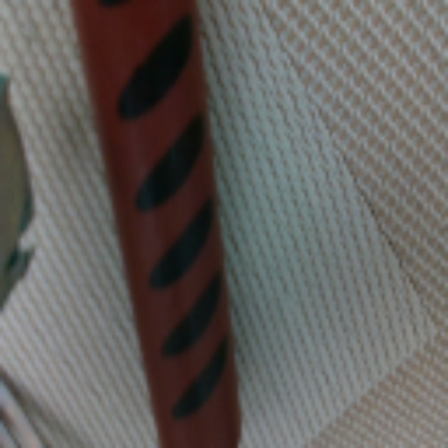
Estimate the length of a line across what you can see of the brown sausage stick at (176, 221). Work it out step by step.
True size ≈ 1.5 cm
Opposite edges: (122, 227), (216, 217)
Apparent size = √((216 − 122)² + (227 − 217)²) = 95 px
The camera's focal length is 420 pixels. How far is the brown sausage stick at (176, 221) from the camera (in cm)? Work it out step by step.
Distance = focal length × true size / apparent size = 420 × 1.5 / 95 = 6.6 cm
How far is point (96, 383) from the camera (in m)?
0.10
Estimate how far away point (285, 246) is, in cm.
8.8
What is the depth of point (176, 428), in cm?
8.0
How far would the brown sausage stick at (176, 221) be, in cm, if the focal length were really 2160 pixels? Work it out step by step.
Distance = focal length × true size / apparent size = 2160 × 1.5 / 95 = 34.1 cm
